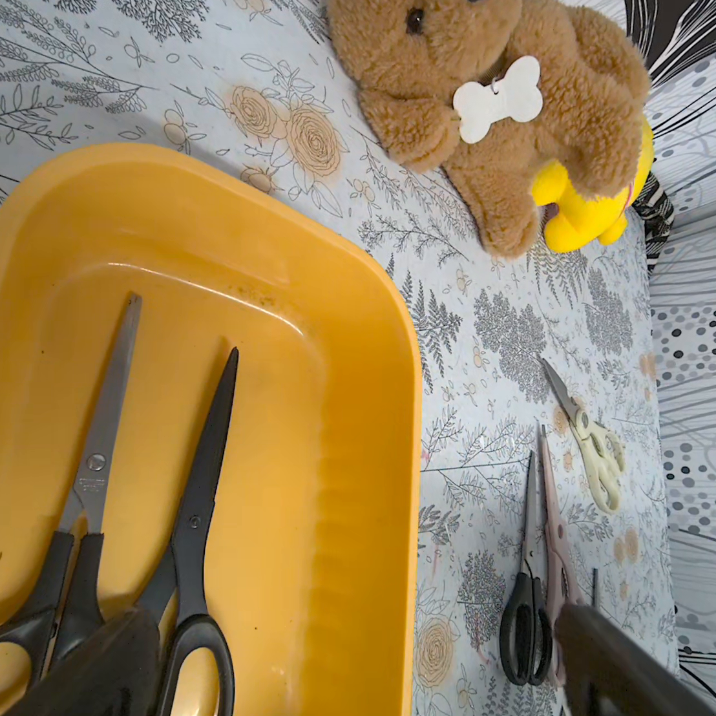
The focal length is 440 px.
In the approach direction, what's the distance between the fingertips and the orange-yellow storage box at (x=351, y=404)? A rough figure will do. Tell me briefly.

About 0.14 m.

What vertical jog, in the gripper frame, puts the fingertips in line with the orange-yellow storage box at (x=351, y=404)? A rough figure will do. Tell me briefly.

Move 0.03 m down.

